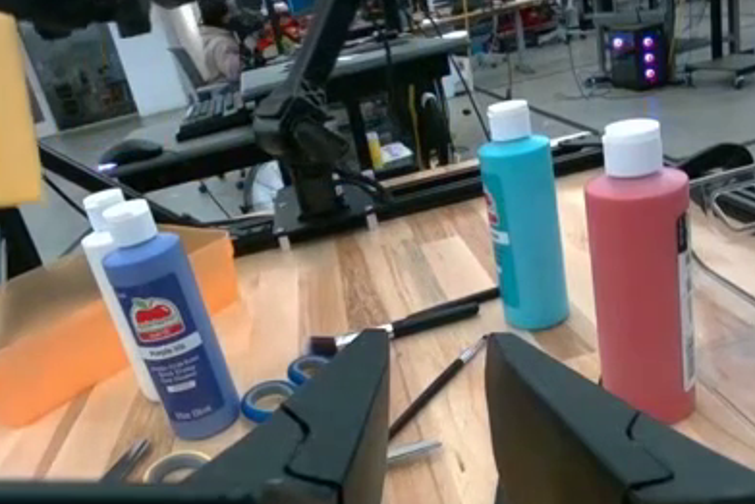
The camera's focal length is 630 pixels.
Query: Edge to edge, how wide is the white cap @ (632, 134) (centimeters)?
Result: 2.6 cm.
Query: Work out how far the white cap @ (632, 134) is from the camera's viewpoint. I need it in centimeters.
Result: 29.8 cm.
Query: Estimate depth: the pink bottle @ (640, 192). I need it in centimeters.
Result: 29.7 cm.
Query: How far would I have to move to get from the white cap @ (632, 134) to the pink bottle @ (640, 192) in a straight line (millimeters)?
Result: 28 mm.
